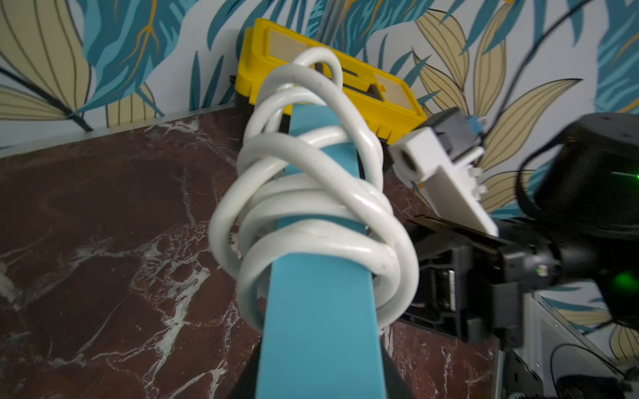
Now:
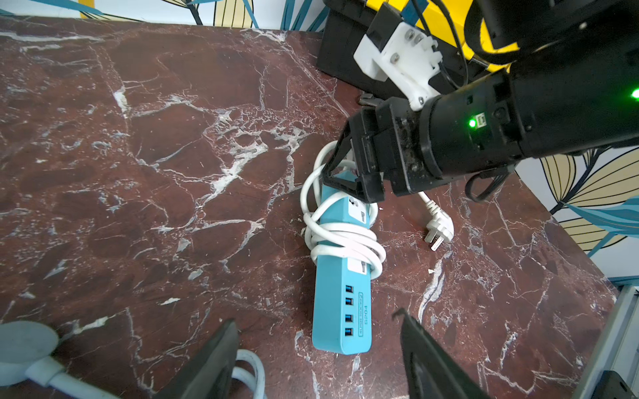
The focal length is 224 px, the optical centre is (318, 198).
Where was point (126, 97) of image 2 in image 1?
[11, 279]
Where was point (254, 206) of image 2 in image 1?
[211, 351]
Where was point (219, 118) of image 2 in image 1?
[145, 257]
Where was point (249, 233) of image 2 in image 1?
[212, 386]
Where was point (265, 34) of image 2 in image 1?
[175, 127]
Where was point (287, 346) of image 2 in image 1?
out of view
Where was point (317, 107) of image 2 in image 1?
hidden
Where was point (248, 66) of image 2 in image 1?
[164, 175]
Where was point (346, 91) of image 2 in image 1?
hidden
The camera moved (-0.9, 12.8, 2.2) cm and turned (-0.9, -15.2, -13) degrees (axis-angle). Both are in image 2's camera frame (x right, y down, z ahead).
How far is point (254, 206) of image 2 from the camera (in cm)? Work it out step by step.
Match in image 1: (211, 351)
Lens distortion: small, but non-square pixels can throw off triangulation
Depth by eye ~ 26.8 cm
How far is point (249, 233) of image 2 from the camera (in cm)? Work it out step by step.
Match in image 1: (212, 386)
Lens distortion: small, but non-square pixels can throw off triangulation
Depth by eye ~ 25.2 cm
